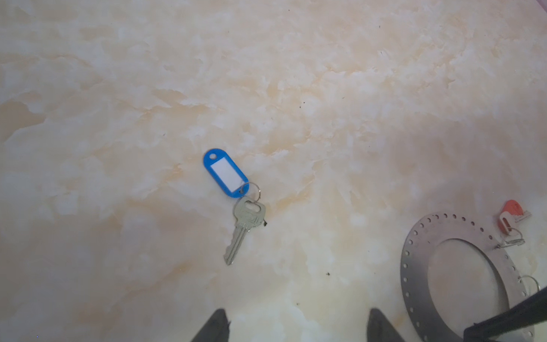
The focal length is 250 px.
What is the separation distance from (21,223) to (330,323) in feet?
0.755

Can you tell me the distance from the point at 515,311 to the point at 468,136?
0.205 metres

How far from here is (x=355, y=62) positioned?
12.09 inches

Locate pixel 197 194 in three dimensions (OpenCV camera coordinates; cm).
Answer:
(-6.2, 1.9, 21.3)

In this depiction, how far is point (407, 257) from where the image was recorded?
22.3 centimetres

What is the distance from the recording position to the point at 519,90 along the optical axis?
0.355 m

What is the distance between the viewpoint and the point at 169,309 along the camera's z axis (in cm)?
17.9

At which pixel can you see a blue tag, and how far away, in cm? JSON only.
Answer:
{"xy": [227, 173], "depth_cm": 22.1}

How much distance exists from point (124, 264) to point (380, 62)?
0.336 metres

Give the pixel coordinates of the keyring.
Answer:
(416, 266)

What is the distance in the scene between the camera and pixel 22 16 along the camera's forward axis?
9.78 inches

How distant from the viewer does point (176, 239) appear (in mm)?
197

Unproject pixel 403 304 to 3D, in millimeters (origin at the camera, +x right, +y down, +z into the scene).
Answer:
(114, 109, 206)

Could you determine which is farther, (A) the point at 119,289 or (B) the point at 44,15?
(B) the point at 44,15

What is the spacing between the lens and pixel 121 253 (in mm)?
188

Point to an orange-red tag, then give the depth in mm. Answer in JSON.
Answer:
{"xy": [510, 214], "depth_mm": 264}

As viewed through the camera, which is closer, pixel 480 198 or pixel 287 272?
pixel 287 272

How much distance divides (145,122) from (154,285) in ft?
0.413

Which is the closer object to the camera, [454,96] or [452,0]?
[454,96]

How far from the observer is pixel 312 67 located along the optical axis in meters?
0.291
